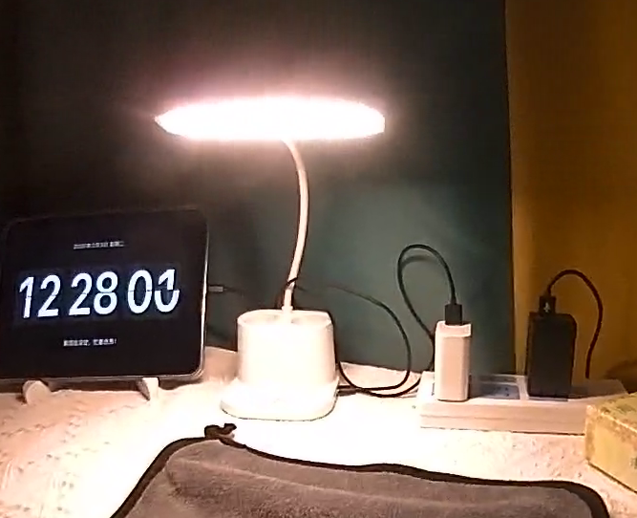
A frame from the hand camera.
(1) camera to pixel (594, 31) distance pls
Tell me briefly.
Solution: Pixel (594, 31) sits 18.0 inches from the camera.
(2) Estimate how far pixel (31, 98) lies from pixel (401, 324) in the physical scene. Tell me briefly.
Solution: Between pixel (401, 324) and pixel (31, 98), the distance is 21.4 inches.
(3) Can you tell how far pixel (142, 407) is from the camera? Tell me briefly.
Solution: Pixel (142, 407) appears at a camera distance of 21.0 inches.
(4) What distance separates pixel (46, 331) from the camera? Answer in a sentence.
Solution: In this image, the depth of pixel (46, 331) is roughly 23.1 inches.
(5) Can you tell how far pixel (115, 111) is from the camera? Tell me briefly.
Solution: The depth at pixel (115, 111) is 25.4 inches.
